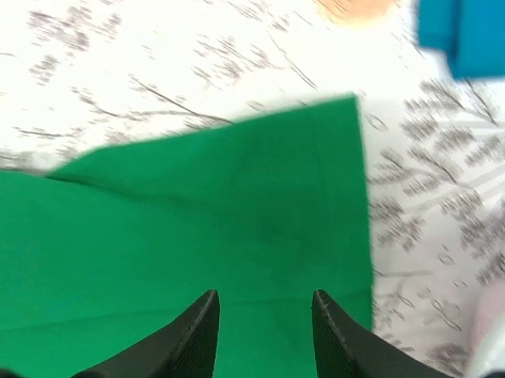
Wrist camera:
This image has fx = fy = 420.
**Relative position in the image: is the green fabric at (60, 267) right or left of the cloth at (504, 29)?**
Left

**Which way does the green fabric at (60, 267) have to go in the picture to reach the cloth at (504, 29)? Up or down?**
Up

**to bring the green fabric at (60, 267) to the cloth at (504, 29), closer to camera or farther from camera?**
Closer

